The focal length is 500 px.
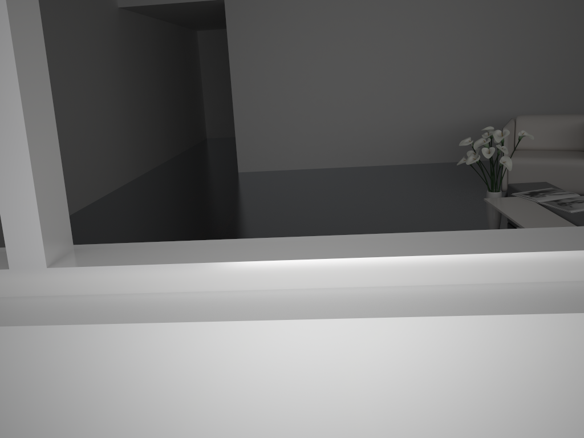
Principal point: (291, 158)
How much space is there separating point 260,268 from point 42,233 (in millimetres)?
444

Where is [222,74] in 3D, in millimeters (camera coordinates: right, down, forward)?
(-1461, -1766, 10591)

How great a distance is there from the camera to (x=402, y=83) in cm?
645

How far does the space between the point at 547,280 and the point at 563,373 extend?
542 millimetres

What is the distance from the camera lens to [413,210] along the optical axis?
14.8 ft

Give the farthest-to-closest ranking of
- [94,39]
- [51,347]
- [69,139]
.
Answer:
[94,39], [69,139], [51,347]

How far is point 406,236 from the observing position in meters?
1.25

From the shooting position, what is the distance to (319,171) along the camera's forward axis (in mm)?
6504

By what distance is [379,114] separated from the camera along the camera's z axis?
6.54 meters

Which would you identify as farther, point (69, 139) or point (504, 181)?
point (69, 139)

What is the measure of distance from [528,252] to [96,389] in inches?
47.4

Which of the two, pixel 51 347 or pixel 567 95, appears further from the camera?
pixel 567 95

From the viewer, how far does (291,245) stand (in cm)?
106

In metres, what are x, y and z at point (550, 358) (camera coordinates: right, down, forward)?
(0.67, 0.52, 1.31)

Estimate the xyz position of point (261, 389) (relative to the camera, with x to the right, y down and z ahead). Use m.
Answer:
(-0.08, 0.64, 1.38)

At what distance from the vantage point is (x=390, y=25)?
6.34 meters

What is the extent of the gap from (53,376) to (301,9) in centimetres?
562

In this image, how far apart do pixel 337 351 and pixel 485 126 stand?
5726mm

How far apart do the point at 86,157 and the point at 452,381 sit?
16.4 ft

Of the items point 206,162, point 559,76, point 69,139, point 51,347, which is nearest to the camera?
point 51,347

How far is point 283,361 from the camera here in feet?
4.47

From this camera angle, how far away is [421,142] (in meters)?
6.57

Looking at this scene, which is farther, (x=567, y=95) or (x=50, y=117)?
(x=567, y=95)
